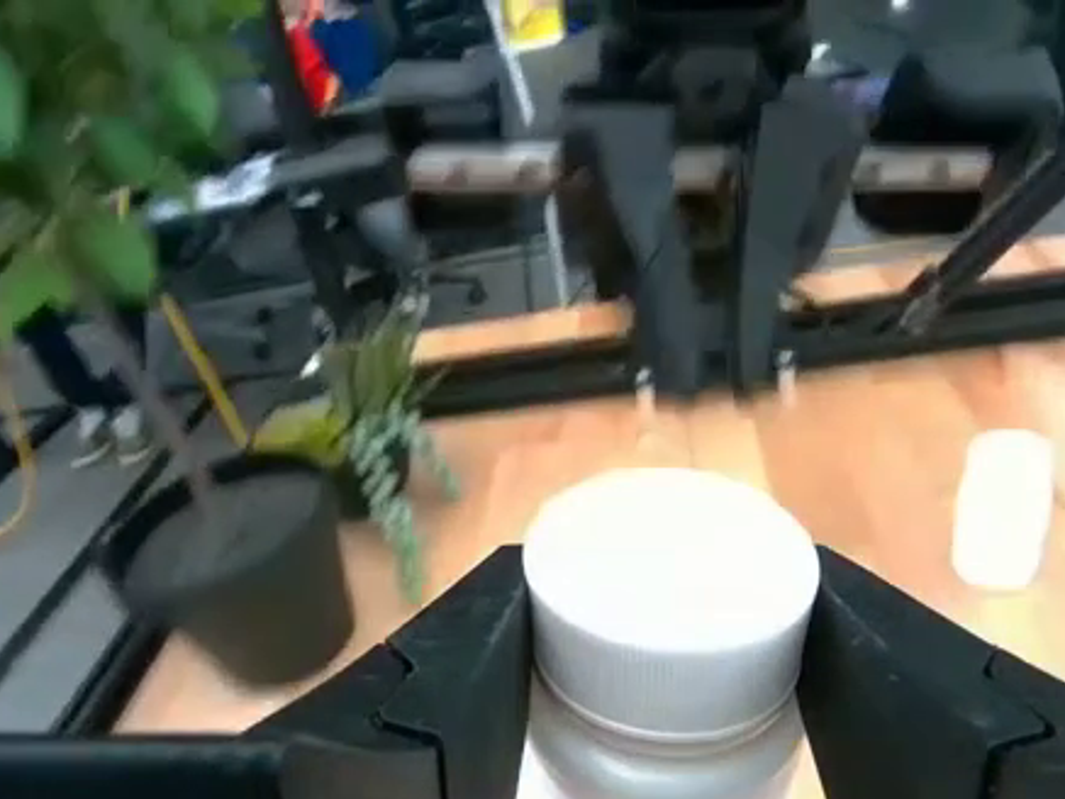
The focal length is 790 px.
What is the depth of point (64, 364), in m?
2.49
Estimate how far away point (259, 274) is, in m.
2.83
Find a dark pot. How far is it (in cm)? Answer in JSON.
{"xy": [247, 585], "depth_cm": 37.5}
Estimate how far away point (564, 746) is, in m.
0.09
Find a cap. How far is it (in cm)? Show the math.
Position in the image: (668, 556)
Edge pixels: (532, 605), (810, 605)
Size in pixels = 810 - 532 = 278 px
Actual size ~ 3.1 cm
Distance = focal length * actual size / size in pixels = 790 * 3.1 / 278 = 8.8 cm
